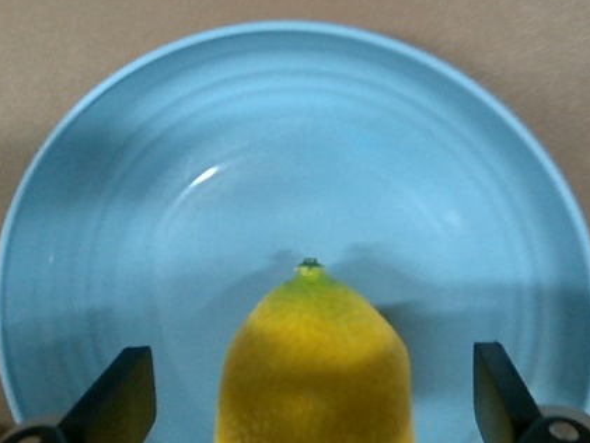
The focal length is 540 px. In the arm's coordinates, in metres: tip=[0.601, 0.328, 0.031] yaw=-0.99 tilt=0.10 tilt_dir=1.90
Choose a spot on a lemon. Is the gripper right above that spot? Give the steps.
Lemon: pixel (314, 386)
Going straight down, the gripper lands at: (315, 351)
Error right in the picture ≈ 0.003 m
Error up in the picture ≈ 0.001 m
Picture right, in the arm's axes = (cos(yaw), sin(yaw)) = (cos(-0.99), sin(-0.99)) = (0.549, -0.836)
Picture up, in the arm's axes = (-sin(yaw), cos(yaw)) = (0.836, 0.549)
Move = error right · picture right + error up · picture up = 0.003 · (0.549, -0.836) + 0.001 · (0.836, 0.549) = (0.002, -0.002) m
Goal = tip + move = (0.601, 0.328) + (0.002, -0.002) = (0.603, 0.326) m
Length of the move = √(0.002² + (-0.002)²) = 0.003 m
Lined up (within 0.02 m)? 0.003 < 0.02, so yes
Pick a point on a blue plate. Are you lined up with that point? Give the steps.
Blue plate: pixel (255, 147)
Going straight down, the gripper lands at: (315, 351)
Error right in the picture ≈ -0.024 m
Error up in the picture ≈ 0.060 m
Picture right, in the arm's axes = (cos(yaw), sin(yaw)) = (cos(-0.99), sin(-0.99)) = (0.549, -0.836)
Picture up, in the arm's axes = (-sin(yaw), cos(yaw)) = (0.836, 0.549)
Move = error right · picture right + error up · picture up = -0.024 · (0.549, -0.836) + 0.060 · (0.836, 0.549) = (0.037, 0.053) m
Goal = tip + move = (0.601, 0.328) + (0.037, 0.053) = (0.638, 0.381) m
Length of the move = √(0.037² + 0.053²) = 0.065 m
Lined up (within 0.02 m)? 0.065 ≥ 0.02, so no
